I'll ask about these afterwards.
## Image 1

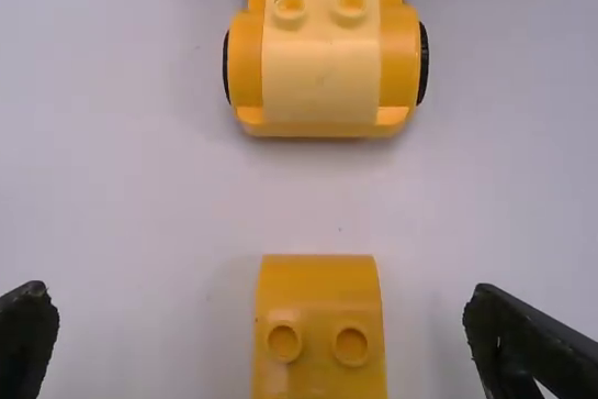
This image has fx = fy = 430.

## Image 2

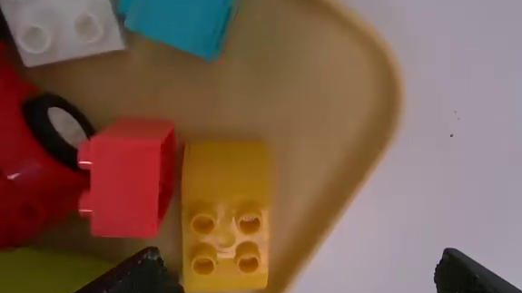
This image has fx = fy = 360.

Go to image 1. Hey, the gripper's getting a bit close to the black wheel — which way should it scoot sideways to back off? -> left
